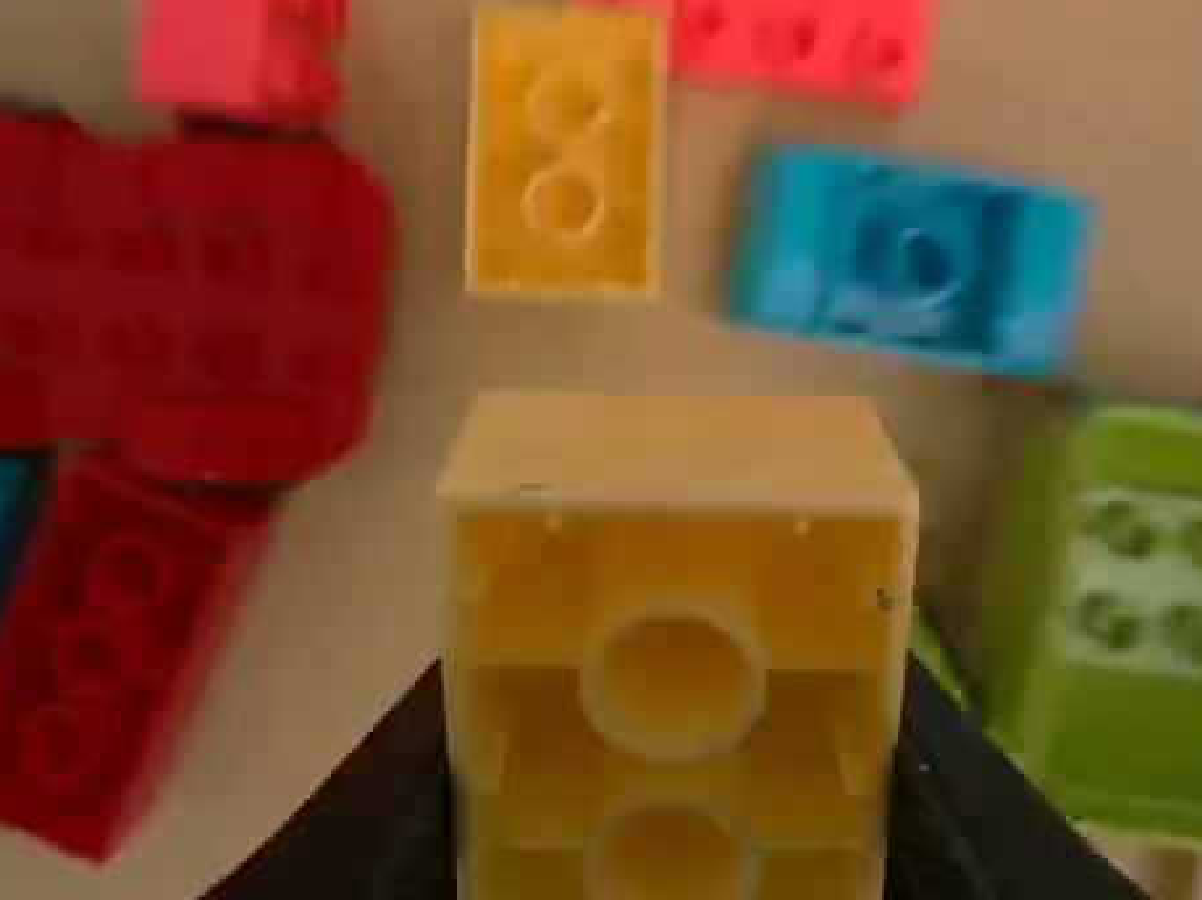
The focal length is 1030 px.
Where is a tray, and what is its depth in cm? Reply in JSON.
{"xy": [1158, 14], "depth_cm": 19.3}
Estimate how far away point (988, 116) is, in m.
0.19
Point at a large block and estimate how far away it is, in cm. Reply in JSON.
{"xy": [678, 463], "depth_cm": 7.5}
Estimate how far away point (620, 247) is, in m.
0.17
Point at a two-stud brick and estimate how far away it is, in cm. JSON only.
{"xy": [568, 156], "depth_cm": 17.3}
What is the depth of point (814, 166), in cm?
17.6
